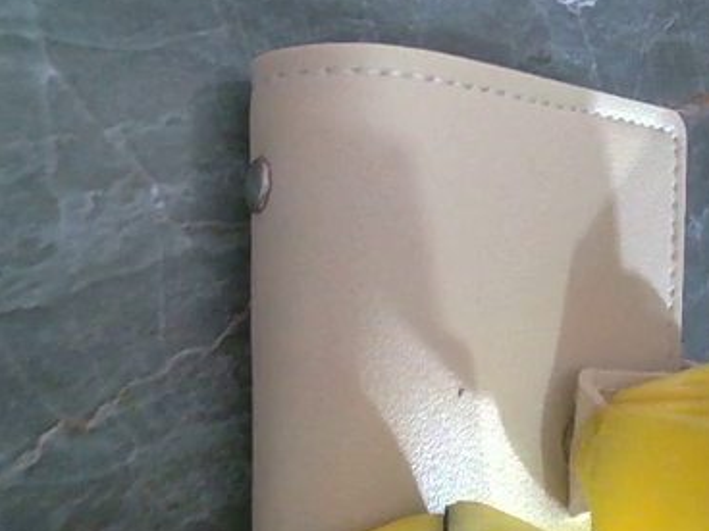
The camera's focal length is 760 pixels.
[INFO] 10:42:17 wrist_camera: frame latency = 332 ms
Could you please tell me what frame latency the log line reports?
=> The reported frame latency is 332 ms.
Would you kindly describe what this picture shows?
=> A beige, leather-like case with stitched edges lies on a grey, veined, marble-like surface, with yellow gripper fingers at the bottom of the view.
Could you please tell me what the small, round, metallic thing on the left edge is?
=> A metal snap or rivet
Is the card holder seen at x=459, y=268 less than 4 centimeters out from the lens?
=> no
